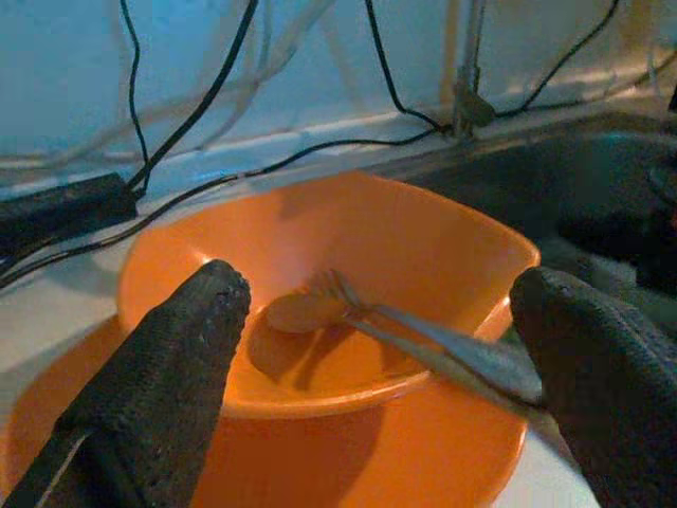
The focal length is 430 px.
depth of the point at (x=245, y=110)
The point at (x=245, y=110) has a depth from the camera of 464 millimetres.
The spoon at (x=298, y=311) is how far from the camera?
The spoon at (x=298, y=311) appears at a camera distance of 266 millimetres.
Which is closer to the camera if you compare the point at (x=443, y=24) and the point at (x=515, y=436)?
Between the point at (x=443, y=24) and the point at (x=515, y=436), the one that comes first in depth is the point at (x=515, y=436).
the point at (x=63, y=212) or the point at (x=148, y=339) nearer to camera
Out of the point at (x=63, y=212) and the point at (x=148, y=339), closest to the camera is the point at (x=148, y=339).
